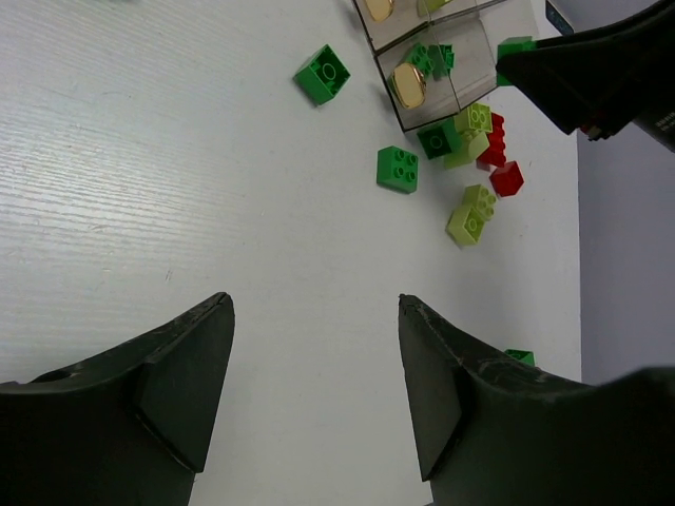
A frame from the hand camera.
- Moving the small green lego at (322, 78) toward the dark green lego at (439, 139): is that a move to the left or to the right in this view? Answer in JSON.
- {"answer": "right"}
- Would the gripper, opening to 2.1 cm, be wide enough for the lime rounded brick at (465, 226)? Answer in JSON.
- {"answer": false}
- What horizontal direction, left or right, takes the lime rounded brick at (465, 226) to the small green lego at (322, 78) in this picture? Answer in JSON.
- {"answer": "left"}
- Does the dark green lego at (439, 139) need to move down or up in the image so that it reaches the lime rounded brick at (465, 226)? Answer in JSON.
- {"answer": "down"}
